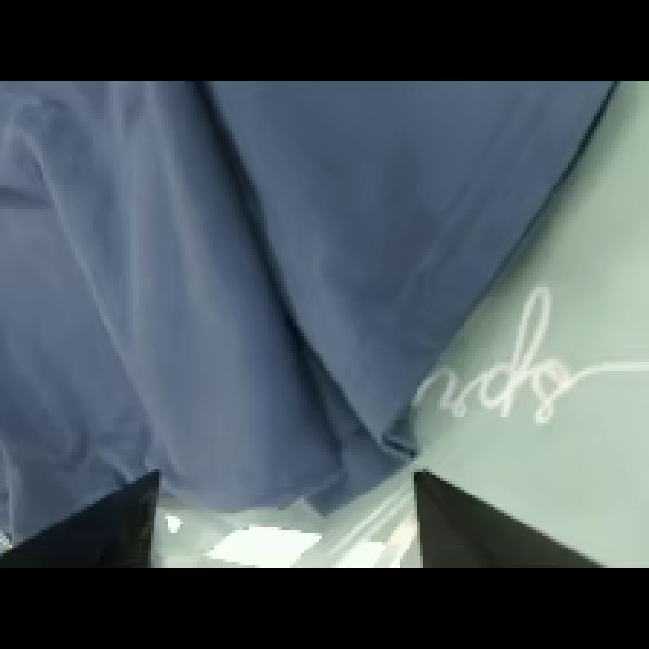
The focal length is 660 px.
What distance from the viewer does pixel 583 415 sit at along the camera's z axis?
0.22 metres

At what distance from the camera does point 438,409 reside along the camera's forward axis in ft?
0.81

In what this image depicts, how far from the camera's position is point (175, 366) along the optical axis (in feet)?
0.99

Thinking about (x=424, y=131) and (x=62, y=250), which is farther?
(x=62, y=250)

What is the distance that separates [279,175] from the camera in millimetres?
250

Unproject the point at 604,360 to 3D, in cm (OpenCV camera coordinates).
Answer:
(10.1, 0.0, 20.9)

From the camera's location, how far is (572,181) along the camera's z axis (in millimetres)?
201

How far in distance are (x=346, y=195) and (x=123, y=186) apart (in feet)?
0.38

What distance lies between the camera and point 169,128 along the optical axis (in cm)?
26.2

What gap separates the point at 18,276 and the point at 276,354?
0.598 ft

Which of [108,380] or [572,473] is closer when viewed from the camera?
[572,473]

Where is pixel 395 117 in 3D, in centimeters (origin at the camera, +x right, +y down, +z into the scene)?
(3.8, -8.2, 22.4)

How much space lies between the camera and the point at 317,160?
243 mm

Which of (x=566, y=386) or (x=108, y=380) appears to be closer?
(x=566, y=386)

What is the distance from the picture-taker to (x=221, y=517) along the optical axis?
33.3cm

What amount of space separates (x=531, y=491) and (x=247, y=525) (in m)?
0.14

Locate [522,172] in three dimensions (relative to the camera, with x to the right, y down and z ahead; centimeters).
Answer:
(7.5, -5.9, 20.8)

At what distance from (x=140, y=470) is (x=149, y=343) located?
85 mm

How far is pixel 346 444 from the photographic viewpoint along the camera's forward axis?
27.4 centimetres

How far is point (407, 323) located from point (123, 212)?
0.475 feet

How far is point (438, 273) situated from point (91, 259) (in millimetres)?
173
